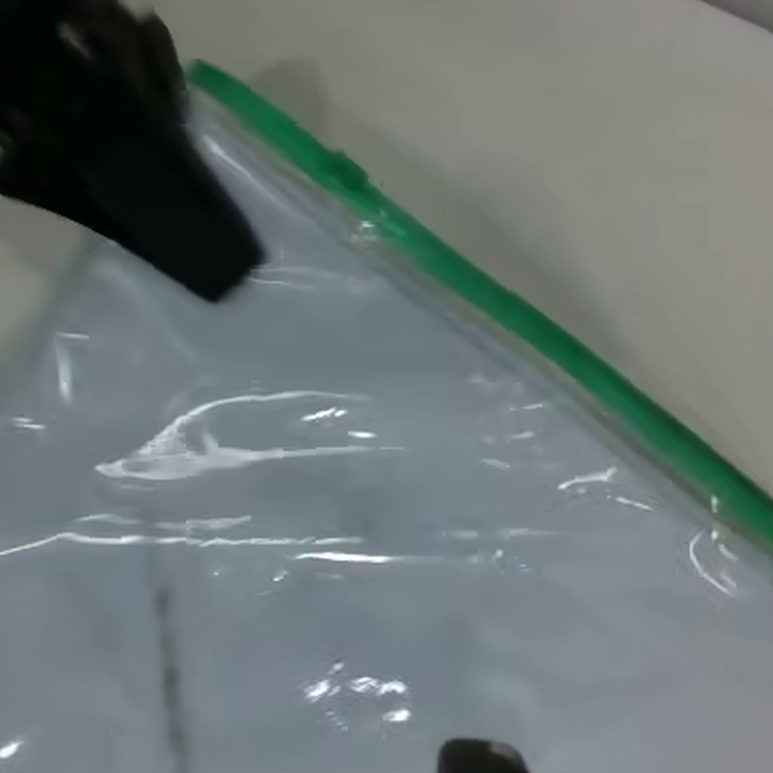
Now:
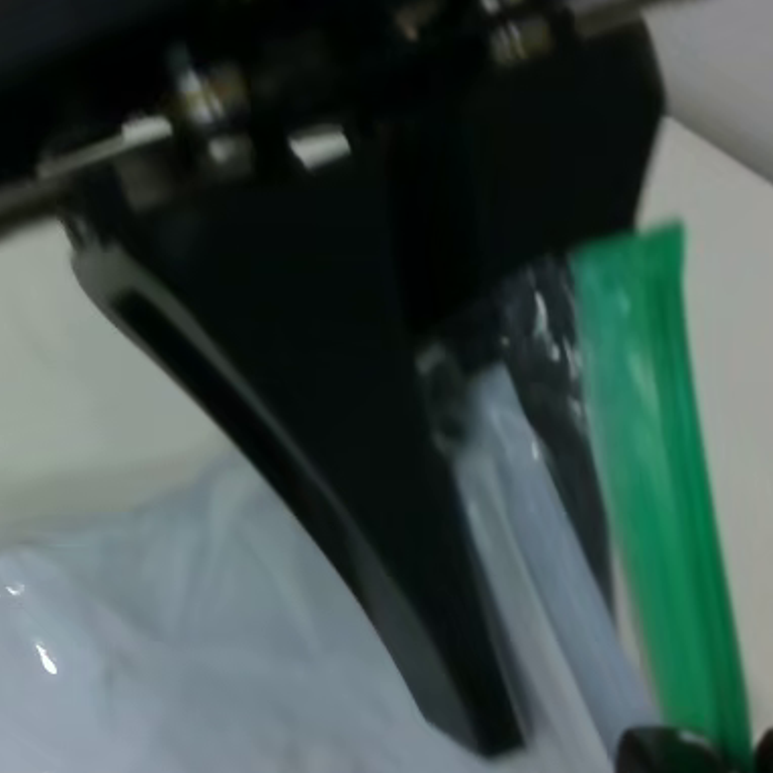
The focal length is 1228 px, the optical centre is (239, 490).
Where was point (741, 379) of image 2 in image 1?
[510, 129]
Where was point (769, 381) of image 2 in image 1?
[532, 125]
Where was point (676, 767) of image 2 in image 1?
on the gripper
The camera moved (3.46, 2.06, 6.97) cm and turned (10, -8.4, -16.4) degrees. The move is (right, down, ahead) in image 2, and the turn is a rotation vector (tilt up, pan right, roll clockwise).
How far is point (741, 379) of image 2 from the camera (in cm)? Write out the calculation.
Match in image 1: (510, 129)
Lens distortion: small
With the camera's turn undone = (510, 129) rotated by (-10, 8.4, 16.4) degrees = (757, 456)
Parallax in y = 456 - 379 = 77 px
Pixels from centre = 456 - 490 = -34 px
Depth = (focal length * move down - pixels from centre * move ahead) / parallax = (1228 * 2.06 - (-34) * 6.97) / 77 = (2529.68 - (-236.98)) / 77 = 2766.66 / 77 = 35.9 cm
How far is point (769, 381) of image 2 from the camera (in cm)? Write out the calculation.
Match in image 1: (532, 125)
Lens distortion: small
With the camera's turn undone = (532, 125) rotated by (-10, 8.4, 16.4) degrees = (781, 458)
Parallax in y = 458 - 381 = 77 px
Pixels from centre = 458 - 490 = -32 px
Depth = (focal length * move down - pixels from centre * move ahead) / parallax = (1228 * 2.06 - (-32) * 6.97) / 77 = (2529.68 - (-223.04)) / 77 = 2752.72 / 77 = 35.7 cm
